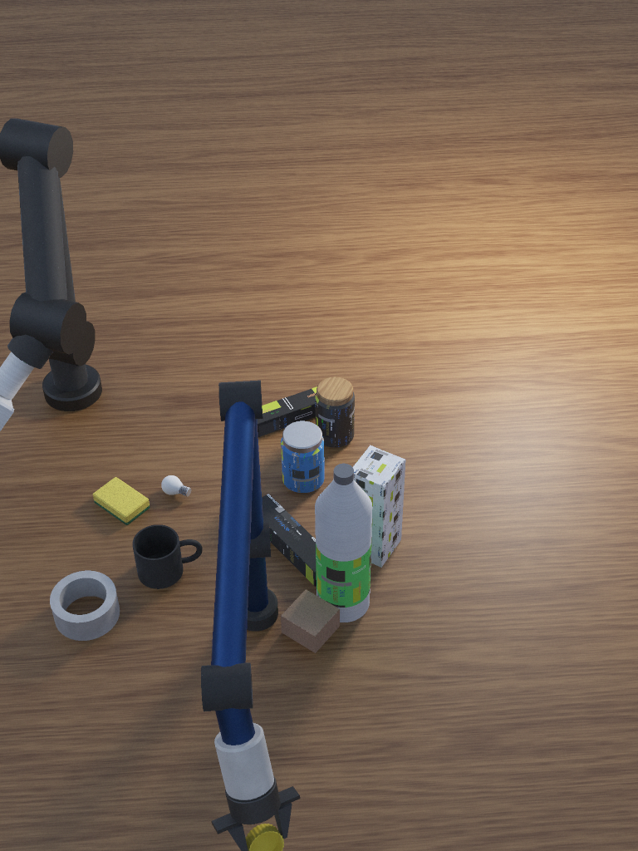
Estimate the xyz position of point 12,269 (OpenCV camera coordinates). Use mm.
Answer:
(-687, -349, 2660)

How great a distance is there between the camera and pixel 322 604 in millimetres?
1911

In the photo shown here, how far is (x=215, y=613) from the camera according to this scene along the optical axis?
148.5cm

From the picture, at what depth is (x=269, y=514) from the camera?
6.772 feet

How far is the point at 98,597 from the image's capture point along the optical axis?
1984 millimetres

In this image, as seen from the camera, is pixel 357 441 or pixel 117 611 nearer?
pixel 117 611

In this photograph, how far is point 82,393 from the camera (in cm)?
230.3

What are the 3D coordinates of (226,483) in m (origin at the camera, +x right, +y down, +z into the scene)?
(-0.124, 0.077, 1.588)

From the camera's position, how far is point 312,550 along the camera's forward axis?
2.003m

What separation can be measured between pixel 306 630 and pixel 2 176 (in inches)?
63.66

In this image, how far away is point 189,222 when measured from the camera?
109.78 inches

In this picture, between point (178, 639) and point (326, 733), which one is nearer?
point (326, 733)

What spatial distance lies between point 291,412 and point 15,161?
67.4cm

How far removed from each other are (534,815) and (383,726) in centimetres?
25.6

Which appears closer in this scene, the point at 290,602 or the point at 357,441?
the point at 290,602

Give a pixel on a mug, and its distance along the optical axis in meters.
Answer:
[161, 556], 2.042 meters

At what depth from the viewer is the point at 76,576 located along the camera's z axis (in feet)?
6.417

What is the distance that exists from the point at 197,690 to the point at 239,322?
918mm
